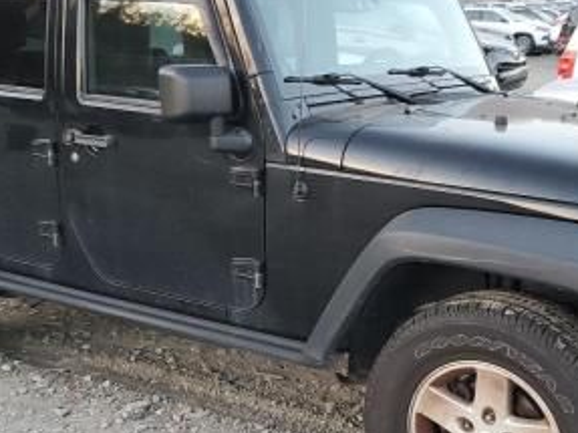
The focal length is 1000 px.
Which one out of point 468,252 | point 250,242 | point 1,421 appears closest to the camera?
point 468,252

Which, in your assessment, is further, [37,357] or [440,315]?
[37,357]

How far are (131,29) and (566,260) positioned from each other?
1906 mm

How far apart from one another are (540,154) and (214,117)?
1.12 meters

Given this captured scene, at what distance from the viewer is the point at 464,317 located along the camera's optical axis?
10.0 ft

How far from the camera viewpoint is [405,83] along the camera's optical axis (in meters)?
3.91

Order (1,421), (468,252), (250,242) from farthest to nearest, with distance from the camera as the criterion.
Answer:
(1,421)
(250,242)
(468,252)

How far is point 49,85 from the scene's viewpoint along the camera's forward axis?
13.4ft

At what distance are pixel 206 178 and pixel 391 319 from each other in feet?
2.76

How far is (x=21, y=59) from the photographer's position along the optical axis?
421cm

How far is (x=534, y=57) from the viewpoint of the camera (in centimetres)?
2770

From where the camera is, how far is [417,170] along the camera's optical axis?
125 inches

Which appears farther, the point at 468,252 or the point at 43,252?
the point at 43,252

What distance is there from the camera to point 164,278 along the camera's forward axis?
3.90 m

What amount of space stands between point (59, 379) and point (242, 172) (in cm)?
174

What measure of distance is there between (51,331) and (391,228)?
273cm

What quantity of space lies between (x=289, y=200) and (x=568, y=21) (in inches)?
1068

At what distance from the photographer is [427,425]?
127 inches

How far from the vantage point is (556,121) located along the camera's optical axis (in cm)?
363

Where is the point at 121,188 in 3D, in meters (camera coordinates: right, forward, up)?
(-0.65, 3.92, 0.11)

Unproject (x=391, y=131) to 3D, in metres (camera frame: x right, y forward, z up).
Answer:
(0.34, 3.33, 0.28)

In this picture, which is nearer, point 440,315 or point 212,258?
point 440,315

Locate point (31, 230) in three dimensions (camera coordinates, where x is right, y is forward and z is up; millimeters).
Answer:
(-1110, 4325, -62)
